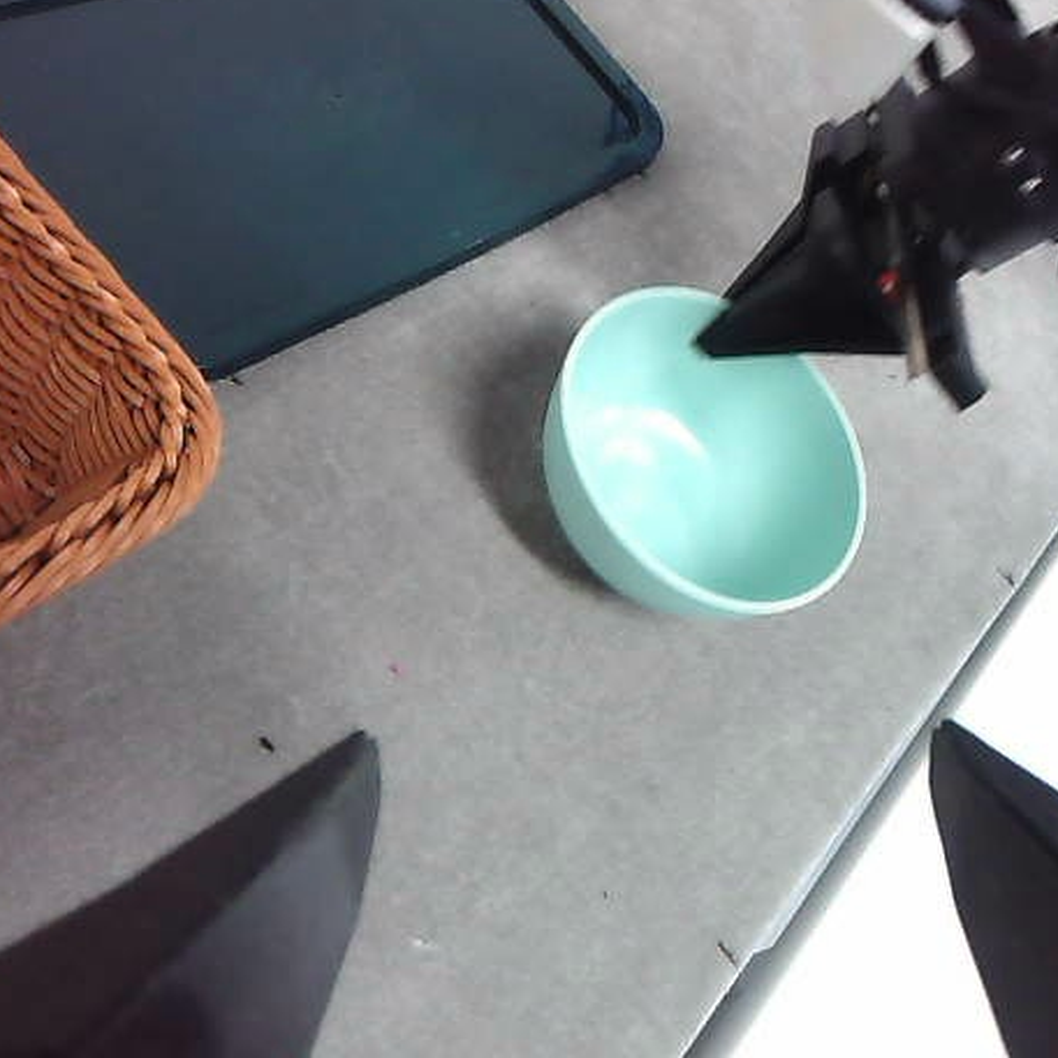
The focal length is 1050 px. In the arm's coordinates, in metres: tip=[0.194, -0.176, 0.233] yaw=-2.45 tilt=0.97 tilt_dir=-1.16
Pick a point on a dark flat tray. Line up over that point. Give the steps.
Dark flat tray: at (297, 109)
Spot straight below the gripper: (371, 993)
Offset right in the picture ≈ -0.075 m
Offset up in the picture ≈ 0.303 m
Picture right, in the arm's axes = (cos(yaw), sin(yaw)) = (cos(-2.45), sin(-2.45)) = (-0.770, -0.638)
Picture up, in the arm's axes = (-sin(yaw), cos(yaw)) = (0.638, -0.770)
Move = offset right × picture right + offset up × picture up = -0.075 × (-0.770, -0.638) + 0.303 × (0.638, -0.770) = (0.251, -0.185) m
Goal = tip + move = (0.194, -0.176) + (0.251, -0.185) = (0.445, -0.361) m
Length of the move = √(0.251² + (-0.185)²) = 0.312 m
Lined up already (within 0.02 m)? 0.312 ≥ 0.02, so no
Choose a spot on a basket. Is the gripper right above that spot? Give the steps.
Basket: at (17, 390)
Spot straight below the gripper: (371, 993)
Offset right in the picture ≈ -0.124 m
Offset up in the picture ≈ 0.145 m
Picture right, in the arm's axes = (cos(yaw), sin(yaw)) = (cos(-2.45), sin(-2.45)) = (-0.770, -0.638)
Picture up, in the arm's axes = (-sin(yaw), cos(yaw)) = (0.638, -0.770)
Move = offset right × picture right + offset up × picture up = -0.124 × (-0.770, -0.638) + 0.145 × (0.638, -0.770) = (0.188, -0.033) m
Goal = tip + move = (0.194, -0.176) + (0.188, -0.033) = (0.382, -0.209) m
Length of the move = √(0.188² + (-0.033)²) = 0.191 m
Lined up (within 0.02 m)? 0.191 ≥ 0.02, so no
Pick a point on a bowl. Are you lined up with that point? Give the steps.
Bowl: at (700, 468)
Spot straight below the gripper: (371, 993)
Offset right in the picture ≈ 0.098 m
Offset up in the picture ≈ 0.191 m
Picture right, in the arm's axes = (cos(yaw), sin(yaw)) = (cos(-2.45), sin(-2.45)) = (-0.770, -0.638)
Picture up, in the arm's axes = (-sin(yaw), cos(yaw)) = (0.638, -0.770)
Move = offset right × picture right + offset up × picture up = 0.098 × (-0.770, -0.638) + 0.191 × (0.638, -0.770) = (0.046, -0.210) m
Goal = tip + move = (0.194, -0.176) + (0.046, -0.210) = (0.240, -0.386) m
Length of the move = √(0.046² + (-0.210)²) = 0.215 m
Lined up (within 0.02 m)? 0.215 ≥ 0.02, so no
